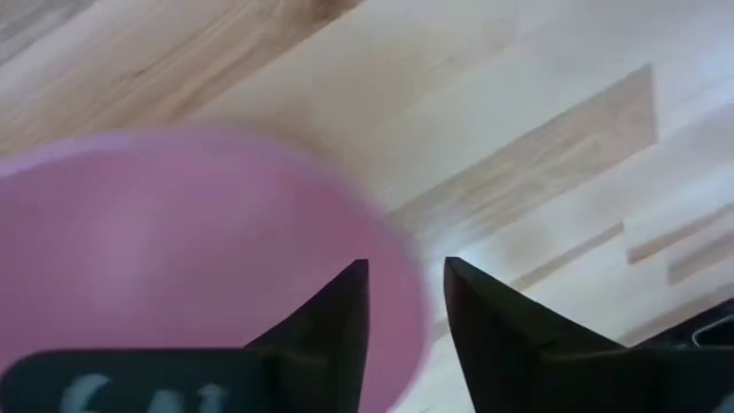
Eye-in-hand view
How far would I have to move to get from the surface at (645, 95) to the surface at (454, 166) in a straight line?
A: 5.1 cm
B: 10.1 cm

B

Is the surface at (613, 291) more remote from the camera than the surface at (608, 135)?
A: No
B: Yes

B

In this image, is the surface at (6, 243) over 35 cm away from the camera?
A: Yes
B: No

B

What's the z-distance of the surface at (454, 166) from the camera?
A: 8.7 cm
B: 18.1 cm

B

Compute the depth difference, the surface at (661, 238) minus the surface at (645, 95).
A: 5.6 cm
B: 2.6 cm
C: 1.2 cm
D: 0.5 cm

A

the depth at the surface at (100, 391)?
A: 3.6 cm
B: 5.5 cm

A

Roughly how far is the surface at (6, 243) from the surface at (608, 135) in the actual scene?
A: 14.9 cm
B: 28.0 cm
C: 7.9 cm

B

